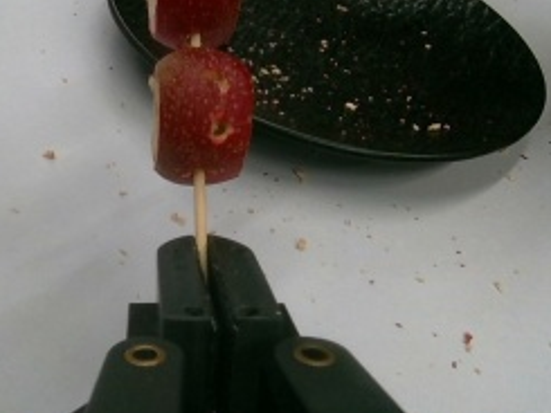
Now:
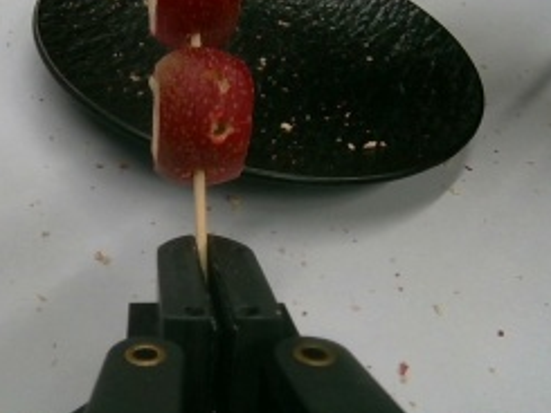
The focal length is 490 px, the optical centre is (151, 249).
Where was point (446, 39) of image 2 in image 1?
[505, 30]
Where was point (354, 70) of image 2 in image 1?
[413, 57]
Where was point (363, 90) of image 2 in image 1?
[422, 76]
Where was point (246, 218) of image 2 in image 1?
[312, 191]
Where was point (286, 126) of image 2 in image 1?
[351, 106]
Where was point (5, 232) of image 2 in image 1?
[84, 190]
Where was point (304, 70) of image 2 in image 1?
[364, 54]
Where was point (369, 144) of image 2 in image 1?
[434, 126]
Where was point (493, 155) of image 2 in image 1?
[548, 146]
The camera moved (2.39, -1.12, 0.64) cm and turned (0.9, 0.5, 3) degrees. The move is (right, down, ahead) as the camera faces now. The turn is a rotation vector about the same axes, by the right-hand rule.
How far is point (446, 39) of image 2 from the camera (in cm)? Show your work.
In image 1: (505, 30)
Lens distortion: small
Without the rotation = (505, 30) rotated by (-0.9, -0.5, -3) degrees = (485, 23)
Disparity in x = 485 - 446 = 39 px
Pixels from centre = 485 - 151 = 334 px
Depth = (focal length * move right - pixels from centre * move ahead) / disparity = (490 * 2.39 - 334 * 0.64) / 39 = (1171.1 - 213.76) / 39 = 957.34 / 39 = 24.5 cm
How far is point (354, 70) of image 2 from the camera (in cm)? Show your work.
In image 1: (413, 57)
Lens distortion: small
Without the rotation = (413, 57) rotated by (-0.9, -0.5, -3) degrees = (396, 54)
Disparity in x = 396 - 354 = 42 px
Pixels from centre = 396 - 151 = 245 px
Depth = (focal length * move right - pixels from centre * move ahead) / disparity = (490 * 2.39 - 245 * 0.64) / 42 = (1171.1 - 156.8) / 42 = 1014.3 / 42 = 24.1 cm
